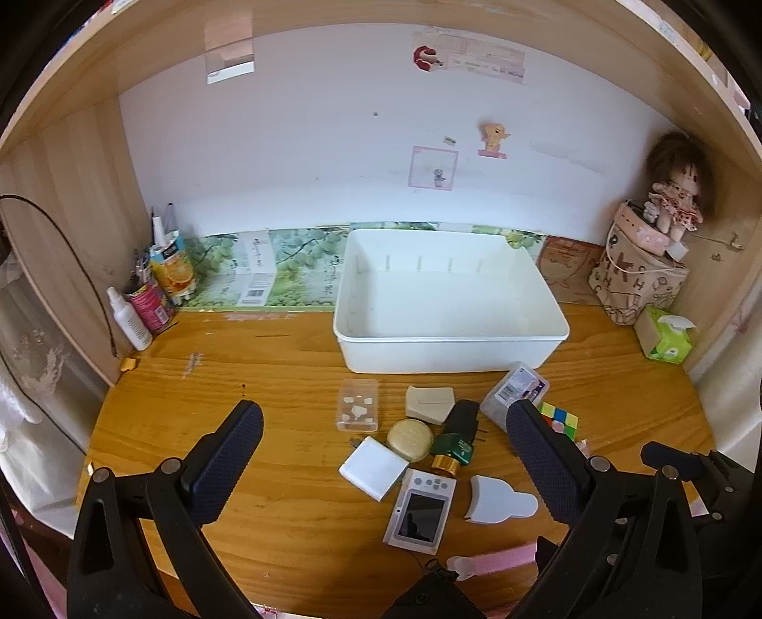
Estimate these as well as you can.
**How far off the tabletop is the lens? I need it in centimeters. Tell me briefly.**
The camera is at 33.1 cm.

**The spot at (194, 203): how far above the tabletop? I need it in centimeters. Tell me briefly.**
Its height is 16.4 cm.

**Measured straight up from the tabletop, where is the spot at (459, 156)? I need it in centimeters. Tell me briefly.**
Its height is 22.2 cm.

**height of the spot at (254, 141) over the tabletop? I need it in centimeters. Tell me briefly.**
Its height is 25.5 cm.

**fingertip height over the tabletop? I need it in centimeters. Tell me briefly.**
I'd estimate 21.2 cm.

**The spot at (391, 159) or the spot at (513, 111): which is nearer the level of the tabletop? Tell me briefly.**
It's the spot at (391, 159).

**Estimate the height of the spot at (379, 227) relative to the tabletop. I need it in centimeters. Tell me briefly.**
Its height is 9.0 cm.

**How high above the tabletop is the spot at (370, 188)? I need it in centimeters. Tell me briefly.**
Its height is 16.0 cm.

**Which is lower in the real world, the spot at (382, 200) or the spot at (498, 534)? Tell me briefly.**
It's the spot at (498, 534).

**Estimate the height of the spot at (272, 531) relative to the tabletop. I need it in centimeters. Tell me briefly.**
It's 0.0 cm up.

